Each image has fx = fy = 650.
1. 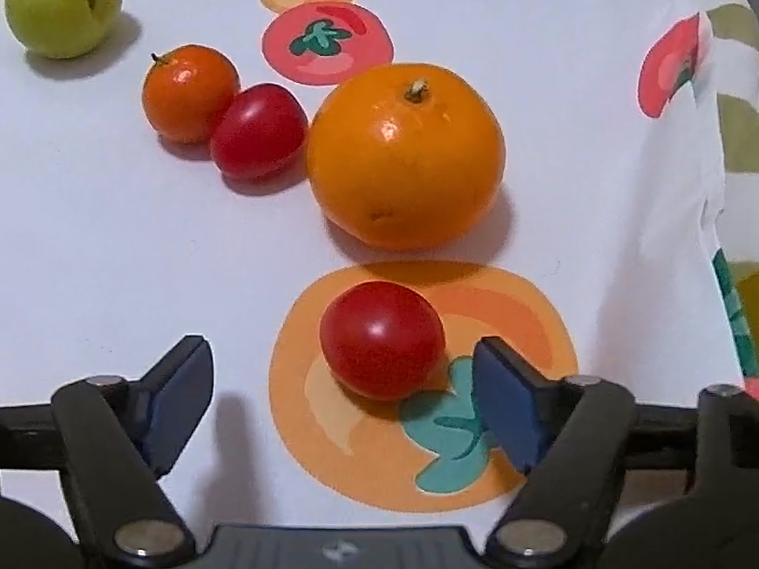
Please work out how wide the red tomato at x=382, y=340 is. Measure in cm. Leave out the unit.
3.3
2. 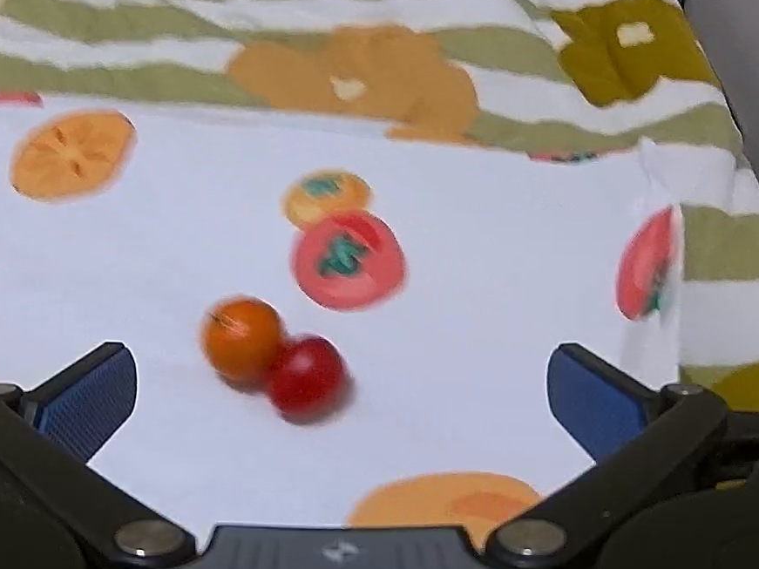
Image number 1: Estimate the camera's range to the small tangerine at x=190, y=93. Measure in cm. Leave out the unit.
22.3
